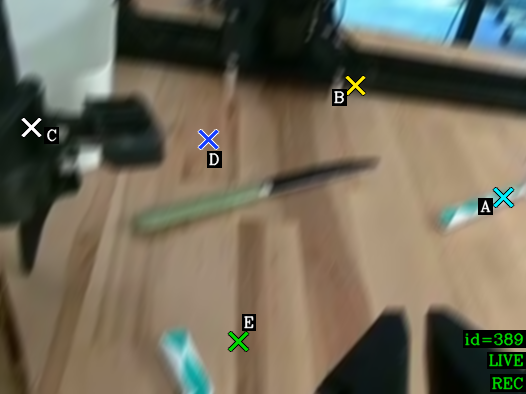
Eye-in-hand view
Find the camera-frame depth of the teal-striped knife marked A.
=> Depth: 46.5 cm.
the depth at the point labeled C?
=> Its depth is about 26.5 cm.
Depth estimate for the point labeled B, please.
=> 59.4 cm, roughly.
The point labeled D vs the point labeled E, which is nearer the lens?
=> Should be the point labeled E.
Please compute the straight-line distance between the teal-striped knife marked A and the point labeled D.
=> Best guess: 26.5 cm.
